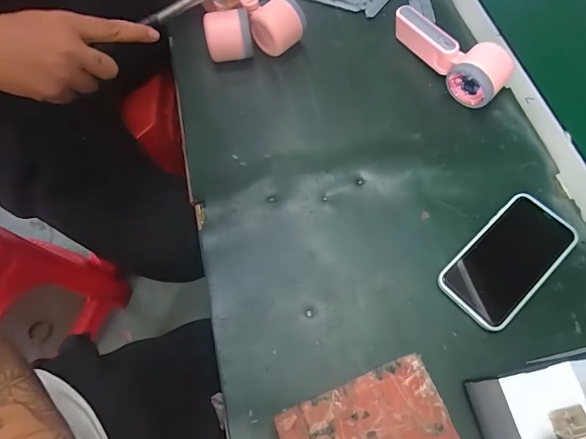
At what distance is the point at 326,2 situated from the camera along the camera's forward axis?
0.572 metres

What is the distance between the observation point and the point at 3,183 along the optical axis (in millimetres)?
578

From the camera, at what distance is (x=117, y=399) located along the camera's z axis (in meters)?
0.529

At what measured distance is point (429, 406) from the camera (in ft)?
1.044

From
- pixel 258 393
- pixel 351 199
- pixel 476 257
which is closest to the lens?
pixel 258 393

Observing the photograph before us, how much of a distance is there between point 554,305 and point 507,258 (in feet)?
0.193

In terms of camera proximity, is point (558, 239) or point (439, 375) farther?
point (558, 239)

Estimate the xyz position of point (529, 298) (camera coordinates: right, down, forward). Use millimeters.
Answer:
(230, 77, 379)

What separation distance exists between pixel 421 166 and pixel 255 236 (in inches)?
8.25

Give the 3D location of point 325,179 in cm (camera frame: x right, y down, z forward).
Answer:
(3.8, -4.6, 45.7)

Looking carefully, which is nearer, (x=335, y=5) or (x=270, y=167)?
(x=270, y=167)

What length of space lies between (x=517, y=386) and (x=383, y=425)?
0.343ft

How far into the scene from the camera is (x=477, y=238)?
40.8 centimetres

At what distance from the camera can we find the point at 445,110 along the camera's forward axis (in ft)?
1.606

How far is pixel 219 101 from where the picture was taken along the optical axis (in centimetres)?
51.4

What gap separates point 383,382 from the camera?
1.077 feet

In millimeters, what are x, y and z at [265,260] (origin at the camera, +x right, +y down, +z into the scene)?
(-28, 44, 421)

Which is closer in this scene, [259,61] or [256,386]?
[256,386]

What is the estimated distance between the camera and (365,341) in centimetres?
37.9

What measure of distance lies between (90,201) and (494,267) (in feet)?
1.763

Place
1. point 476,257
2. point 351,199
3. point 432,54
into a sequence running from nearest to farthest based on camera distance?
point 476,257 < point 351,199 < point 432,54

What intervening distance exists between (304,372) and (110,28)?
409mm

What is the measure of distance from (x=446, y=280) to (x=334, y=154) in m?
0.188
